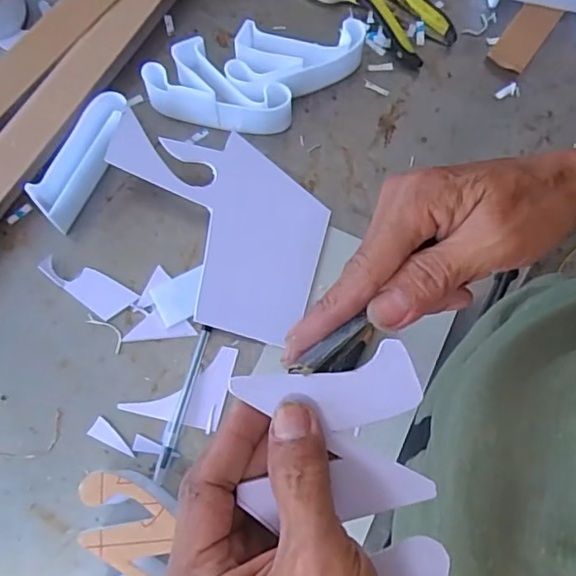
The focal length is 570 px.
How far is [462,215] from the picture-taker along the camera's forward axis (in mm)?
251

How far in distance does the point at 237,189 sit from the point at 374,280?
28.4 cm

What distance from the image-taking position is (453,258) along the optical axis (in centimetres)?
24.8

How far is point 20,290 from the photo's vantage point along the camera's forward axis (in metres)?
0.504

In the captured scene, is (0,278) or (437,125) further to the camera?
(437,125)

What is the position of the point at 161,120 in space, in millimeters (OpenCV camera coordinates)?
(-123, -163, 557)

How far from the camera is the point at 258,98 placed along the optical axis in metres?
0.523

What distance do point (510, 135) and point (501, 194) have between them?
35.8 centimetres

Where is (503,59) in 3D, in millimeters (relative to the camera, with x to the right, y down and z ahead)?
(218, -231, 578)

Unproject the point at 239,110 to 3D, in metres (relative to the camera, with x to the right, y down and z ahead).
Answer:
(-0.045, -0.163, 0.526)

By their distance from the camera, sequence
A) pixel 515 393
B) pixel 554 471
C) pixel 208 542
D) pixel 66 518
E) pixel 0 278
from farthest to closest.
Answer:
pixel 0 278
pixel 66 518
pixel 515 393
pixel 554 471
pixel 208 542

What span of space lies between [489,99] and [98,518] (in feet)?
1.733

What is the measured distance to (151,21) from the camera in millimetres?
584

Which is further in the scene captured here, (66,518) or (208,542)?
(66,518)

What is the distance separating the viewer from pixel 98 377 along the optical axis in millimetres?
483

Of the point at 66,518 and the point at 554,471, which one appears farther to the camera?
the point at 66,518

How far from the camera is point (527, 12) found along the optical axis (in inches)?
23.74

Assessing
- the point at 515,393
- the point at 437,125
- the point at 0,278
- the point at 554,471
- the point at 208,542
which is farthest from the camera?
the point at 437,125

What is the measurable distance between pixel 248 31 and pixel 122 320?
29.6 centimetres

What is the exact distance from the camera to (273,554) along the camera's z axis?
0.218 meters

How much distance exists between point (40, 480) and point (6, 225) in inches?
8.97

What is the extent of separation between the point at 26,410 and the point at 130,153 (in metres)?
0.235

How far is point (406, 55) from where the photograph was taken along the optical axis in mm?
574
